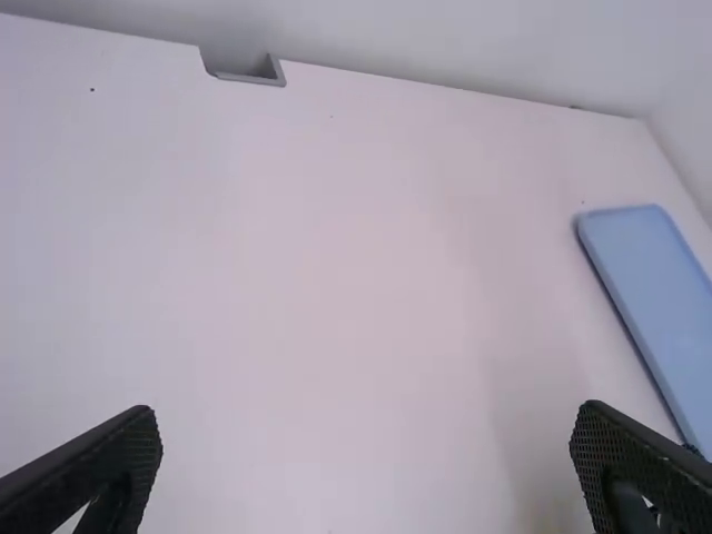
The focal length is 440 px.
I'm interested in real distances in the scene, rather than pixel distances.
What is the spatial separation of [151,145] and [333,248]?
13.7 cm

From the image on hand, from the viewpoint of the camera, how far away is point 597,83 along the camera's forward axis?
0.65 meters

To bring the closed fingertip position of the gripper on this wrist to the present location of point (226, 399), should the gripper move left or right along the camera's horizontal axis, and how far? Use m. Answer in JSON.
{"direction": "left", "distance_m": 0.076}

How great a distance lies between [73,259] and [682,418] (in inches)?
21.87

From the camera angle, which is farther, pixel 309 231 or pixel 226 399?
pixel 309 231

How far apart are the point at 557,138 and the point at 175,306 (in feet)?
1.81

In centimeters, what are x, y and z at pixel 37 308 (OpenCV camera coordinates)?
(-15.9, 1.8, 20.9)

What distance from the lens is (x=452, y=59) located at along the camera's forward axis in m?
0.49

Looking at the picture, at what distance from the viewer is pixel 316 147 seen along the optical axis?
13.83 inches

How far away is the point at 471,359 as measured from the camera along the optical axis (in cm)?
34.2

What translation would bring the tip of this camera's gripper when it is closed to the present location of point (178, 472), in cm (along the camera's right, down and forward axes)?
(-9.2, 6.4, 11.6)

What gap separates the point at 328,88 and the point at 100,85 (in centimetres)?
18.4

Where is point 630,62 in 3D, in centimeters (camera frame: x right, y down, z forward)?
(38.8, -30.6, 63.1)

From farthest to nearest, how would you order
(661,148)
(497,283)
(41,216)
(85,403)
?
1. (661,148)
2. (497,283)
3. (41,216)
4. (85,403)

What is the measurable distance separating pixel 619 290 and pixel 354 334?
341mm

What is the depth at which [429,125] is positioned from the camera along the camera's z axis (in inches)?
17.64

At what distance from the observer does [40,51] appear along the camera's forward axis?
0.26 meters

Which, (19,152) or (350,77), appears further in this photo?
(350,77)

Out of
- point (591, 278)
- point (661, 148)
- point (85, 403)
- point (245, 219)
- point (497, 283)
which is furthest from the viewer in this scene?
point (661, 148)

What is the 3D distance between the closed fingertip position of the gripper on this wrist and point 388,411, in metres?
0.20

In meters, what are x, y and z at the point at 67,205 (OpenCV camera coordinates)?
(-0.163, -0.036, 0.235)

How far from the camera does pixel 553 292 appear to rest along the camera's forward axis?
0.44 metres

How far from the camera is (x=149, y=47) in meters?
0.31

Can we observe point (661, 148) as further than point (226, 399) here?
Yes

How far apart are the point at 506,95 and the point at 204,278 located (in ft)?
1.65

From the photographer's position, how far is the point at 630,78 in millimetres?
671

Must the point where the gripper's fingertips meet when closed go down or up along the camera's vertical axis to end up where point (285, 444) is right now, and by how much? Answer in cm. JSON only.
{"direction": "down", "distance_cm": 6.3}
